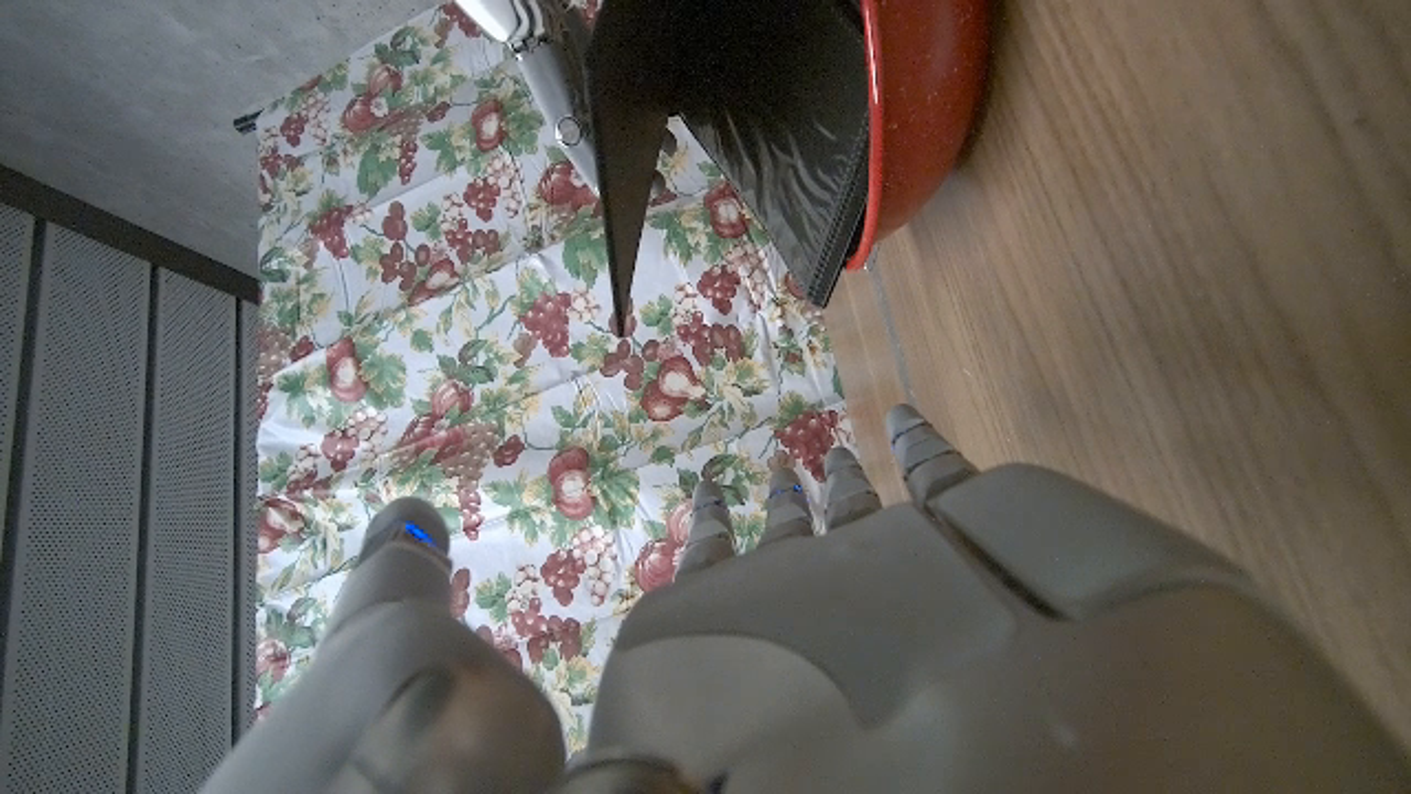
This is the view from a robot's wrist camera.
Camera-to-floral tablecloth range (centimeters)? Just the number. 75.1
